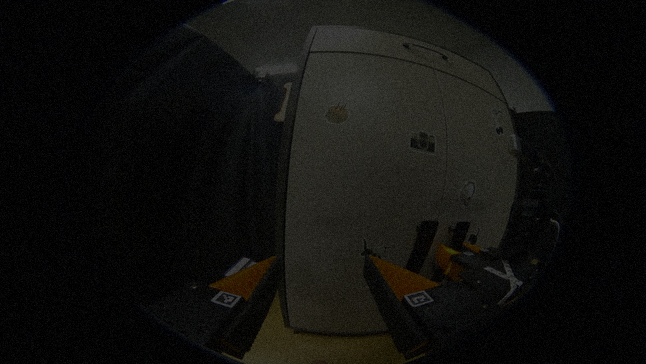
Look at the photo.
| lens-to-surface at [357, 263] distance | 24cm |
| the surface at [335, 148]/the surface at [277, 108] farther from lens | the surface at [277, 108] |
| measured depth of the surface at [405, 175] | 23cm |
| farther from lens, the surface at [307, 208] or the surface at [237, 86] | the surface at [237, 86] |
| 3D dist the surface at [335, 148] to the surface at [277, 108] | 89cm |
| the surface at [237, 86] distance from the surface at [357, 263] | 110cm |
